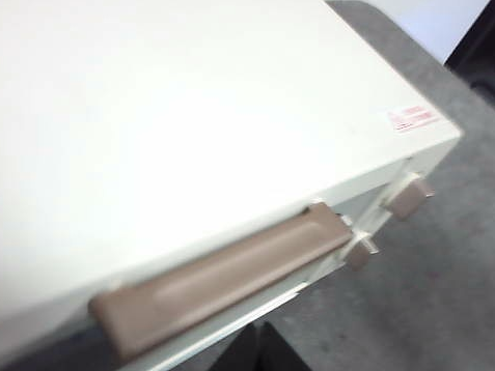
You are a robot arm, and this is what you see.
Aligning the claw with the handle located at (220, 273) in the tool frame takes 1.8 centimeters left and 2.3 centimeters down.
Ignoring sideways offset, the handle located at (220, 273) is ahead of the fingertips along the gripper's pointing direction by 8.2 centimeters.
